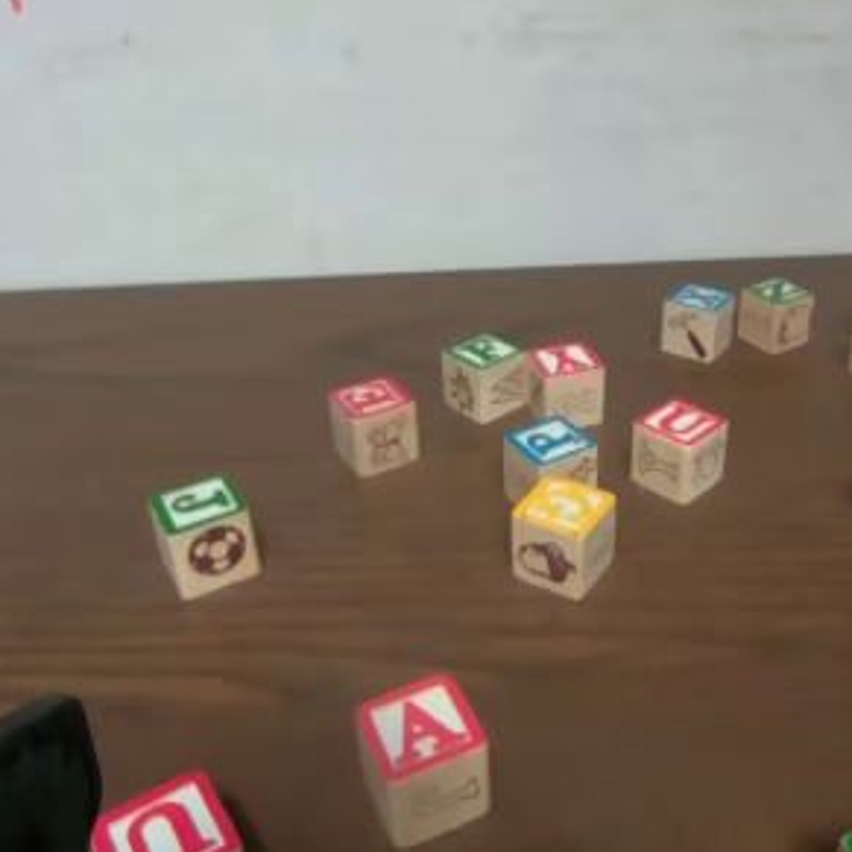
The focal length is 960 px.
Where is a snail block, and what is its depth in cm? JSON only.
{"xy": [560, 516], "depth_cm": 34.9}
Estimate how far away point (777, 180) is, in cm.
62.4
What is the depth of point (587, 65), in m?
0.574
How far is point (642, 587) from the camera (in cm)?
36.3
